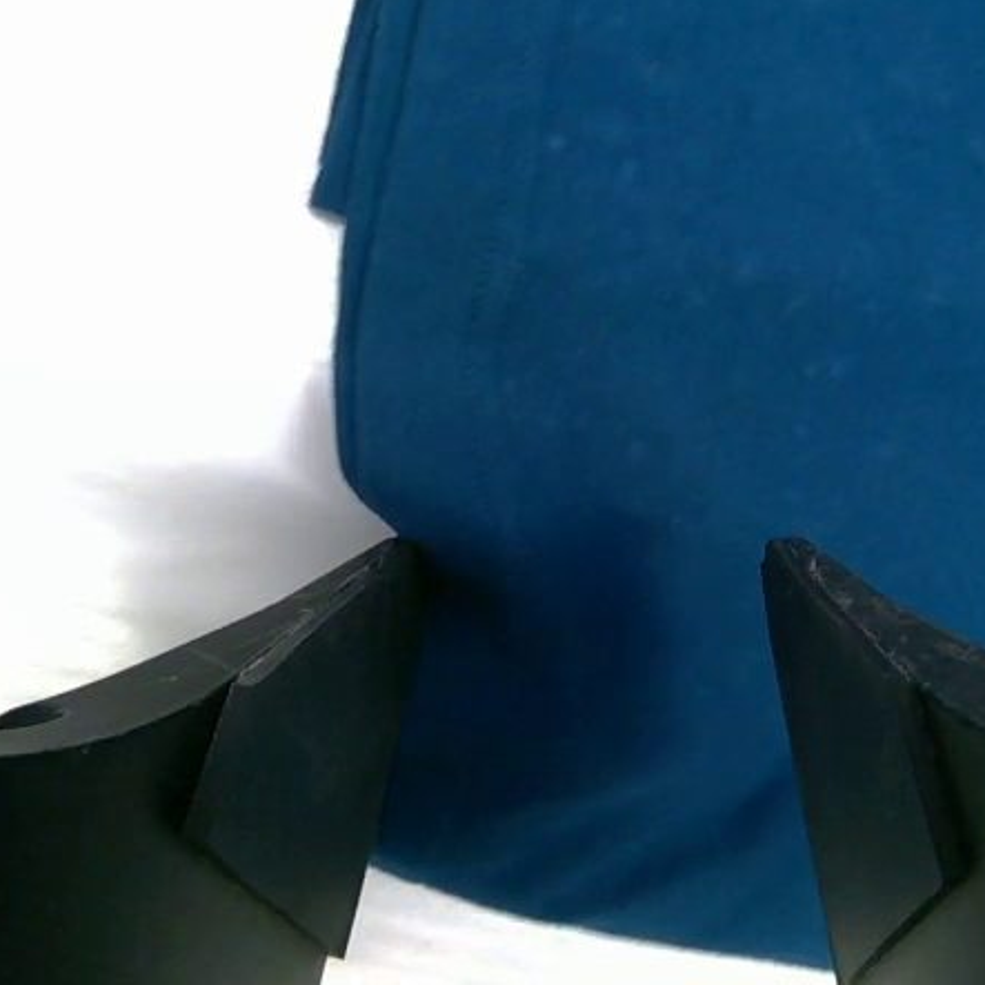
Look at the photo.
how much distance between gripper fingers and the navy cloth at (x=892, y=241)
In millimetres, please. Tell me briefly. Answer: The navy cloth sits 93mm from the gripper's fingertips.
